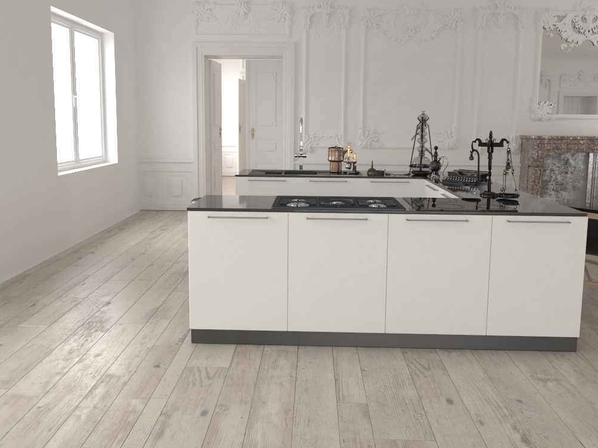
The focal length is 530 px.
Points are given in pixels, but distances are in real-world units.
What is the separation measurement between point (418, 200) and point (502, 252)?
2.03 ft

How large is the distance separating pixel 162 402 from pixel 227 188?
8.43 metres

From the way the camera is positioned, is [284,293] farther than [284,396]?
Yes

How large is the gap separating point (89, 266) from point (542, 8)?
23.4 feet

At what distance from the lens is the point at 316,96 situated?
797 cm

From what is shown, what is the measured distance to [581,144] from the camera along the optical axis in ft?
24.8

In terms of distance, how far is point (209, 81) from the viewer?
336 inches

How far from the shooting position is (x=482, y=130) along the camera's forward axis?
26.3ft

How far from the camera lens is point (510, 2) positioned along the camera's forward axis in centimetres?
763

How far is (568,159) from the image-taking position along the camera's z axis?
8164 mm

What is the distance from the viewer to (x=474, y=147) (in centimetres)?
800

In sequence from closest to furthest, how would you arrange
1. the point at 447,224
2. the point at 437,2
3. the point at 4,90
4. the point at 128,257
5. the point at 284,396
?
the point at 284,396, the point at 447,224, the point at 4,90, the point at 128,257, the point at 437,2

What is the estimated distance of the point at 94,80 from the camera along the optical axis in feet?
23.1

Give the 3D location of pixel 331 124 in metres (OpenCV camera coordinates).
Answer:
(0.49, -1.52, 8.05)

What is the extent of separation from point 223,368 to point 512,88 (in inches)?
261

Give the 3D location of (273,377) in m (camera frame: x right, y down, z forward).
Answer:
(-0.14, 0.86, 3.04)

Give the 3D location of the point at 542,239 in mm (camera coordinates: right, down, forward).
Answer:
(1493, 95, 3272)

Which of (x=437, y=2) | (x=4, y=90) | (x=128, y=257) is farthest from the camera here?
(x=437, y=2)

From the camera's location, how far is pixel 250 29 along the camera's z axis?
7798mm

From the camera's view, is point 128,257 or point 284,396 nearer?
point 284,396

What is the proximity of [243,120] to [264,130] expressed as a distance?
4.44m

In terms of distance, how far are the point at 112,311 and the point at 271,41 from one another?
521cm
